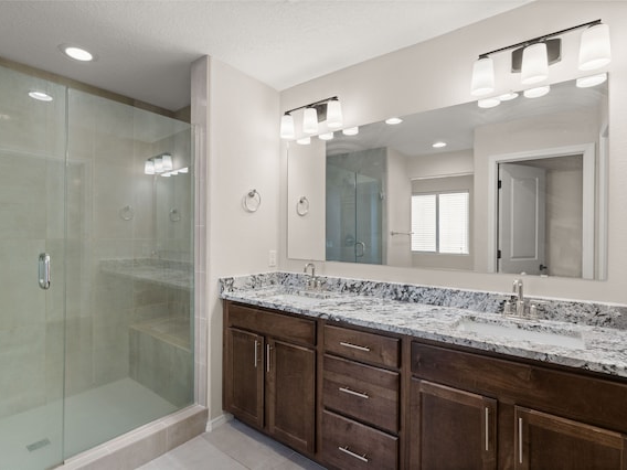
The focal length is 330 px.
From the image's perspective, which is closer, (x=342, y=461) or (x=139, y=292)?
(x=342, y=461)

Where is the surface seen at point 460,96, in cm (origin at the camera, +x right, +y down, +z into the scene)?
(85, -80, 193)

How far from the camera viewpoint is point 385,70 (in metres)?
2.20

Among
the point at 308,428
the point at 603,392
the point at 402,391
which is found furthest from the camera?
the point at 308,428

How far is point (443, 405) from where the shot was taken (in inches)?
55.3

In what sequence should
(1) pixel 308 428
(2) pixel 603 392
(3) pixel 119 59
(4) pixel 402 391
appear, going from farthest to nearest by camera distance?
1. (3) pixel 119 59
2. (1) pixel 308 428
3. (4) pixel 402 391
4. (2) pixel 603 392

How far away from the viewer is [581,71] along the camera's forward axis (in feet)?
5.22

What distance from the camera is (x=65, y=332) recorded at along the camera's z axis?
180 cm

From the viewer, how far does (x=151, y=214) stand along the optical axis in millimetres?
2120

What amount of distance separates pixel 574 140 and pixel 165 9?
86.0 inches

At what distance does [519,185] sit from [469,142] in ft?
1.19

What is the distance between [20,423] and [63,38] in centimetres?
216

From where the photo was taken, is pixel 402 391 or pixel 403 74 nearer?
pixel 402 391

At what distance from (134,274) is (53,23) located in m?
1.49

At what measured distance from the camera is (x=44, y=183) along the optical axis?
1.71 m

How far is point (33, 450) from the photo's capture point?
1.64 m

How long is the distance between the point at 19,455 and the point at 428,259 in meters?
2.36

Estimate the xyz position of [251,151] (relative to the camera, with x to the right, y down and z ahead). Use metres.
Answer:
(-0.47, -0.63, 2.52)

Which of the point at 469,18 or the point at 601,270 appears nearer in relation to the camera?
the point at 601,270

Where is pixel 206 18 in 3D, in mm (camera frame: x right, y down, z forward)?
(-590, -1200, 1838)

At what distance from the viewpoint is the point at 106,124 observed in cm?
197

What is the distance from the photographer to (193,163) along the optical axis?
7.46 ft

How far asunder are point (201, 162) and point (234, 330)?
45.4 inches
